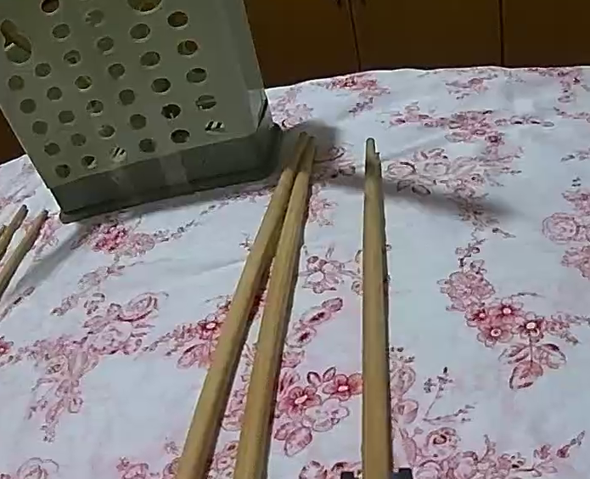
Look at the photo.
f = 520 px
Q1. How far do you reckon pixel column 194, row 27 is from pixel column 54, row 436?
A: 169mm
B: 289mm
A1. A

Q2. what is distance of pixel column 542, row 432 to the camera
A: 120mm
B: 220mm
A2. A

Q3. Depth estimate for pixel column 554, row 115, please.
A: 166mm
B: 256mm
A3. B

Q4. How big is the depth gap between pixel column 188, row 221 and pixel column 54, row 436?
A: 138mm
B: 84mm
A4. B

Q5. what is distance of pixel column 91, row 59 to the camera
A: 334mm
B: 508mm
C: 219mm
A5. C

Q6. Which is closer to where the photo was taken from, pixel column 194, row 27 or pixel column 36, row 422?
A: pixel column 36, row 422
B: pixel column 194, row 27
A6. A

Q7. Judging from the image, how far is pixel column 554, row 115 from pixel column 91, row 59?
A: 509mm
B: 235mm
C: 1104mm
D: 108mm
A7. B

